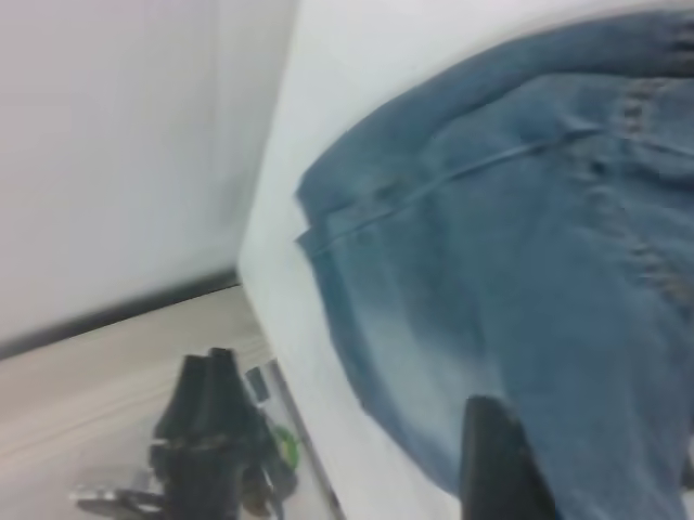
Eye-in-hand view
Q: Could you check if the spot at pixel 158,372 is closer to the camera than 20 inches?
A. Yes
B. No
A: B
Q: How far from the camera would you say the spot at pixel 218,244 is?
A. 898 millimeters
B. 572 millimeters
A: A
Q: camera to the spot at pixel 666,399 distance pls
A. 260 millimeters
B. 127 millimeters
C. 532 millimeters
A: A
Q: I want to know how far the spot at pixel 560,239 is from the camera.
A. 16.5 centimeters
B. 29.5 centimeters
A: B
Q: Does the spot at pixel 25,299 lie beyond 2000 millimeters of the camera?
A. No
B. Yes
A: A
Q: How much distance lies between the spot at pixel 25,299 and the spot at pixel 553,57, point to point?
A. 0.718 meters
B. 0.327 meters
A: A
